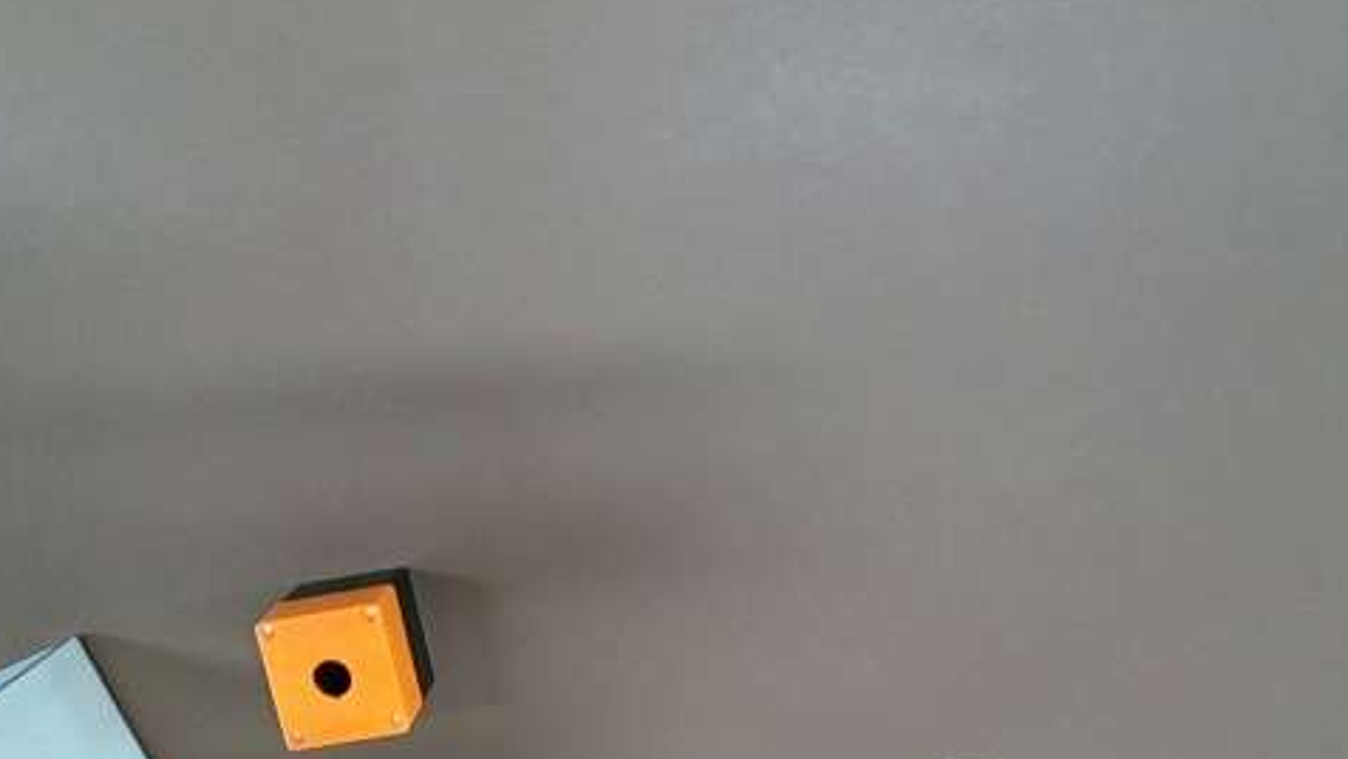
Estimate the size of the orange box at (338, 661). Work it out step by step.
True span ≈ 8.9 cm
Edges: (267, 676), (425, 645)
Apparent span = sqrt((425 - 267)^2 + (676 - 645)^2) = 161 px
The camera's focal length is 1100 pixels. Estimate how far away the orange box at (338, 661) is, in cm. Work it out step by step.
Depth = focal length * true span / apparent span = 1100 * 8.9 / 161 = 60.8 cm
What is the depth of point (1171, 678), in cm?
67.3
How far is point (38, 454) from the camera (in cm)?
65.5
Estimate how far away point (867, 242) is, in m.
0.626
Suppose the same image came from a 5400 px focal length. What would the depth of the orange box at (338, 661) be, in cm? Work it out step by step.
Depth = focal length * true span / apparent span = 5400 * 8.9 / 161 = 298.5 cm
